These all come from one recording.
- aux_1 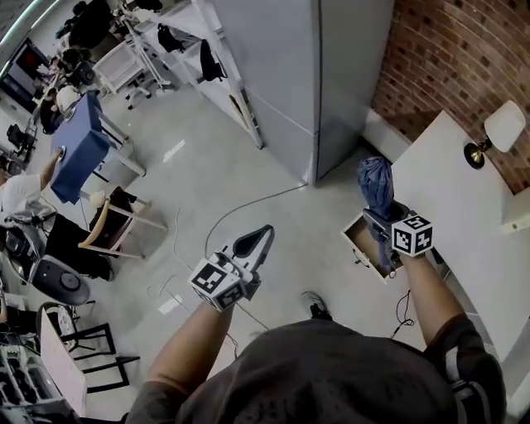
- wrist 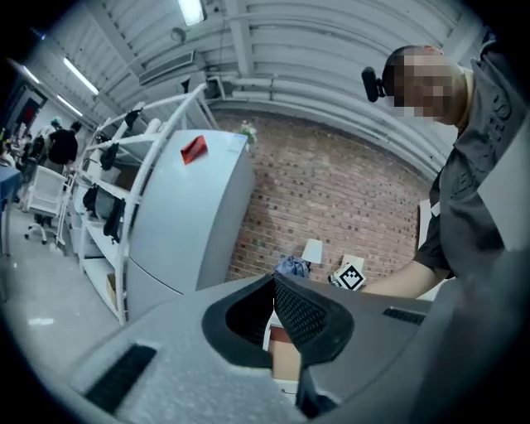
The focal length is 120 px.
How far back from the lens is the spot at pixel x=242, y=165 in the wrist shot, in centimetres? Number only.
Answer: 66.8
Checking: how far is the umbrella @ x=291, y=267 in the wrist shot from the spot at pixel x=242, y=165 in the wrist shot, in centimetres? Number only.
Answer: 57.0
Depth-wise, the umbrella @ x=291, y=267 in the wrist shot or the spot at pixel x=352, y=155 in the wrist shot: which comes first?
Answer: umbrella @ x=291, y=267 in the wrist shot
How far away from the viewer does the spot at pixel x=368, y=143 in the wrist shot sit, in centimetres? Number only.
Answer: 123.8
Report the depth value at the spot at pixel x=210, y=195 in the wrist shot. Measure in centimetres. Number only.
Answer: 53.4
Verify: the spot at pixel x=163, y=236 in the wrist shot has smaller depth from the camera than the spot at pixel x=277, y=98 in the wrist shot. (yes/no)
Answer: yes
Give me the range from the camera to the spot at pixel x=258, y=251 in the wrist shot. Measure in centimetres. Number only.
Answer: 107.7
